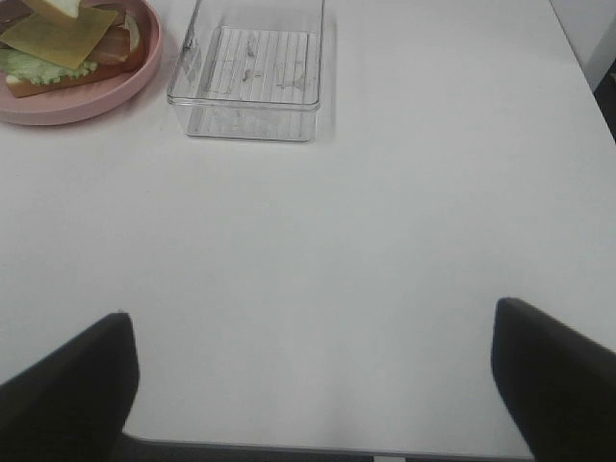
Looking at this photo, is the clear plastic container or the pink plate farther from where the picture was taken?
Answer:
the clear plastic container
